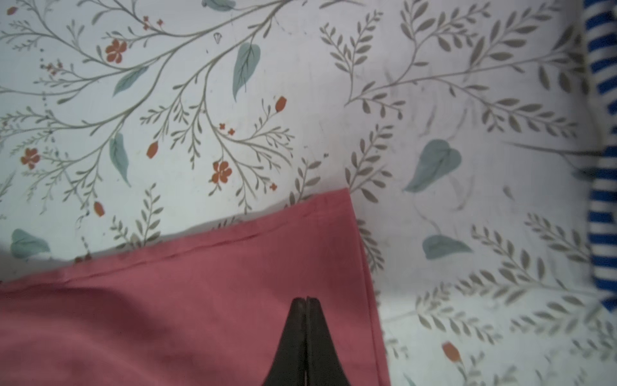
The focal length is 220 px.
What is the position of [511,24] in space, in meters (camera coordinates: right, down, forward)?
(0.105, -0.078, 0.110)

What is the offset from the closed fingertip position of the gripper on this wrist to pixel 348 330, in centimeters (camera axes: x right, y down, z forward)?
(2.3, 1.9, 1.7)

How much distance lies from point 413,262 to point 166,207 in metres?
0.144

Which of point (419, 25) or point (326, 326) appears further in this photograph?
point (419, 25)

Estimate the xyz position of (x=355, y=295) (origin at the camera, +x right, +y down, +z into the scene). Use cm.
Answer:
(2.6, 5.3, 11.2)

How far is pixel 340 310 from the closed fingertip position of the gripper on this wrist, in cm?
2.8

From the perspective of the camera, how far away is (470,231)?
10.9cm

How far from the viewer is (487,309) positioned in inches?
4.17

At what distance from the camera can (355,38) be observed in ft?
0.396

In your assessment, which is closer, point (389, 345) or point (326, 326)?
point (326, 326)

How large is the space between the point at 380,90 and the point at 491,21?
6.4 cm

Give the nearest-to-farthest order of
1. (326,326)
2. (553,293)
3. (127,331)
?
1. (326,326)
2. (553,293)
3. (127,331)

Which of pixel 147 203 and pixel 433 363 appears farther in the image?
pixel 147 203

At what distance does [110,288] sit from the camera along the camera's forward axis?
0.131 metres

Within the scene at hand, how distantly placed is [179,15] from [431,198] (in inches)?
7.16

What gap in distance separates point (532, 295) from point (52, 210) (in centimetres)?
28.1

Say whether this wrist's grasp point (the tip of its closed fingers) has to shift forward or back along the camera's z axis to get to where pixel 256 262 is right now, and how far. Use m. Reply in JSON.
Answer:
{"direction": "forward", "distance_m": 0.026}

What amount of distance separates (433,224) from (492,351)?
0.206ft

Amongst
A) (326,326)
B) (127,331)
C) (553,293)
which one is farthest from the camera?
(127,331)

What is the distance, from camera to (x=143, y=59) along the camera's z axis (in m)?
0.138

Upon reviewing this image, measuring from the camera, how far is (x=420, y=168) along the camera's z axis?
11.3 cm

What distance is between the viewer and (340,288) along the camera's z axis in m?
0.113

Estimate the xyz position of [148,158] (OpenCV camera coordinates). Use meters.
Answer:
(-0.098, -0.017, 0.134)

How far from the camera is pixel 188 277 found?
0.409ft

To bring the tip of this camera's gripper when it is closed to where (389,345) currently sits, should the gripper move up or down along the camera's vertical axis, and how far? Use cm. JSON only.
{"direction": "down", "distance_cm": 2.6}

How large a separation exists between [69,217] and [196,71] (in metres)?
0.122

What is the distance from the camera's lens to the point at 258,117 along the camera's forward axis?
0.126 m
